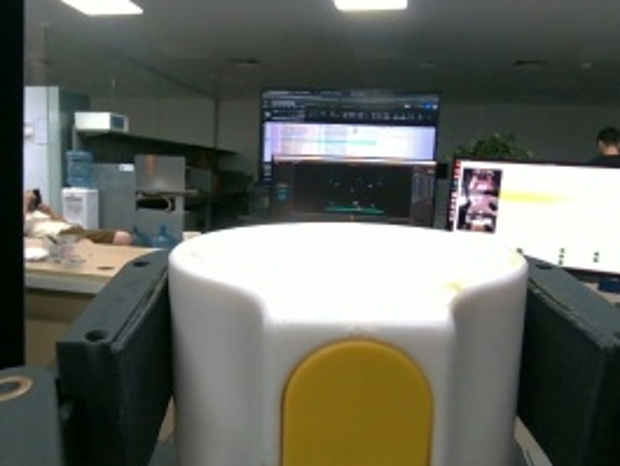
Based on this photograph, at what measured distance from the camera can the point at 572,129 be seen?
18.833 feet

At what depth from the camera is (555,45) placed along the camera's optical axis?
4.222m

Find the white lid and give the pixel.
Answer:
(349, 272)

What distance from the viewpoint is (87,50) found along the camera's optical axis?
16.125 feet

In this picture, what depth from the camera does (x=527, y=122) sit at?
5.795 metres

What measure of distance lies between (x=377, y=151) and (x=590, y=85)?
8.470ft

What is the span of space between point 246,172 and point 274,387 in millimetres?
6119

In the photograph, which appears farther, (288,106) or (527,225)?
(288,106)

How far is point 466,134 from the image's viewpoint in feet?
19.295

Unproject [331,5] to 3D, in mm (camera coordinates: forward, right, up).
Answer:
(3729, 148, 1639)

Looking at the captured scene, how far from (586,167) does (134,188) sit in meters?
3.467

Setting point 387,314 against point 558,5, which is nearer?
point 387,314

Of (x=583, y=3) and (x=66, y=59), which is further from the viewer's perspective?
(x=66, y=59)

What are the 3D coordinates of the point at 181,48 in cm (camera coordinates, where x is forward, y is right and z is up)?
(467.9, -118.8, 170.0)

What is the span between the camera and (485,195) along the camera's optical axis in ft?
5.850

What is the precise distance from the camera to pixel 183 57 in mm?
4925

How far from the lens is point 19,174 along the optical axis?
3.762ft

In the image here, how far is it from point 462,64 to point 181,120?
10.163 feet
